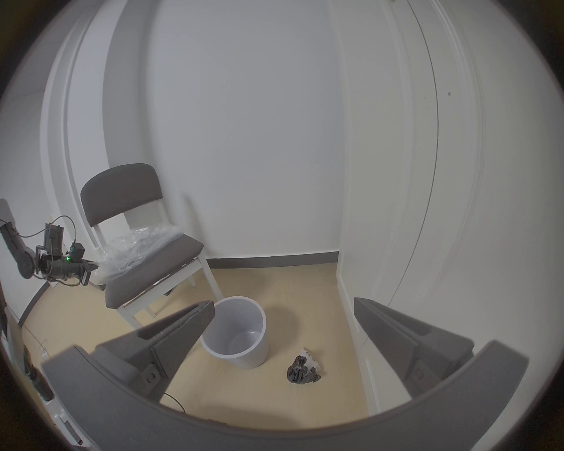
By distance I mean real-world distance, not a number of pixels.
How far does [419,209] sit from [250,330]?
0.728 meters

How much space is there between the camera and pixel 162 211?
0.656 metres

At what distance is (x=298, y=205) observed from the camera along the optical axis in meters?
0.817

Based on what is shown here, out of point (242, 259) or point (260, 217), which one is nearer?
point (260, 217)

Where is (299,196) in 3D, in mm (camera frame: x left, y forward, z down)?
(-91, 795, -152)

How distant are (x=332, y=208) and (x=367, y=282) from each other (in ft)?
1.636

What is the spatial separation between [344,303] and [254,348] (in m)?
0.471

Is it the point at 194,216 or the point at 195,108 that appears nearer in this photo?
the point at 195,108

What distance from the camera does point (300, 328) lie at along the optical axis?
0.608 meters

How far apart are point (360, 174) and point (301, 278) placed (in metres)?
0.691

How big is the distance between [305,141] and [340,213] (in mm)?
426

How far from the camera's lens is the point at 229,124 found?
2.074 ft

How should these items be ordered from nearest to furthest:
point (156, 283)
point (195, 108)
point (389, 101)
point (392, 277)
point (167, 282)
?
point (389, 101), point (392, 277), point (156, 283), point (167, 282), point (195, 108)

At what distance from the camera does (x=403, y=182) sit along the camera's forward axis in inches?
8.90

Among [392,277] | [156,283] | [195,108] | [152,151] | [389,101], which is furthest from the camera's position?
[152,151]

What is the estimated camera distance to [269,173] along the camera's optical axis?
2.446 feet

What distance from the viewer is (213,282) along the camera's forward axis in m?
0.584

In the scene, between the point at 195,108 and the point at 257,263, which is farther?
the point at 257,263

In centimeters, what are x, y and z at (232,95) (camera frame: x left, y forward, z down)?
(23.5, 56.6, -61.5)

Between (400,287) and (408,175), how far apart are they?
216 mm

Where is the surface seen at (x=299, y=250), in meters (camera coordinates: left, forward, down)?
(-0.112, 0.948, 0.161)

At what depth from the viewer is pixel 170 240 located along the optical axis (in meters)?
0.522

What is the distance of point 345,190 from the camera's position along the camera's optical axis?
54.4 centimetres
